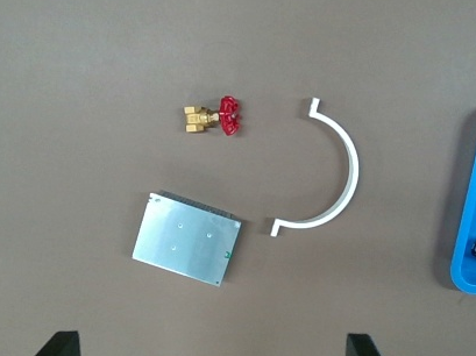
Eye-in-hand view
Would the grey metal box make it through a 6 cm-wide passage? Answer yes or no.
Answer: No
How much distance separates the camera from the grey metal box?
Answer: 62.0 cm
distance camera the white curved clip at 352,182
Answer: 61.3 cm
